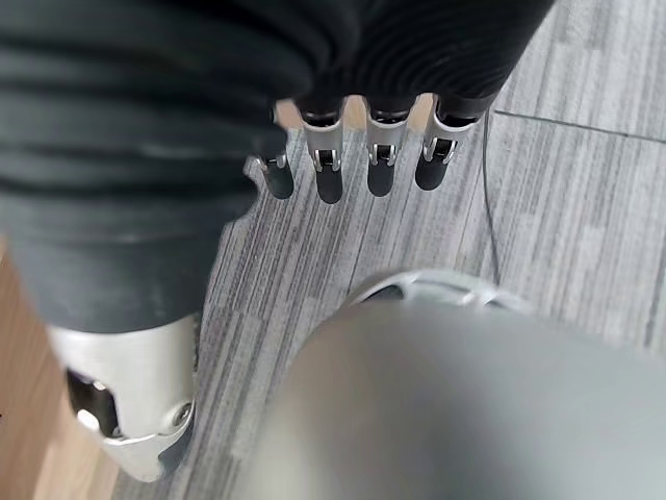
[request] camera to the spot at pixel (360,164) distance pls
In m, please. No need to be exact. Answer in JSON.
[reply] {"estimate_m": 0.63}
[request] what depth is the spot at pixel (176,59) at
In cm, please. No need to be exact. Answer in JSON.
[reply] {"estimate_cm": 5}
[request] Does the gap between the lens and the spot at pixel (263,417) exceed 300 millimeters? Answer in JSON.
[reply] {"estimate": true}
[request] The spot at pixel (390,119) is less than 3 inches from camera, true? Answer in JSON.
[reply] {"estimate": false}
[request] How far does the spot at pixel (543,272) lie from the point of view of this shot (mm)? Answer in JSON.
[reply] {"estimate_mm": 564}
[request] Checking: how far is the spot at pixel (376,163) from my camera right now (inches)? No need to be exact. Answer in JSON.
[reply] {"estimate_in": 7}
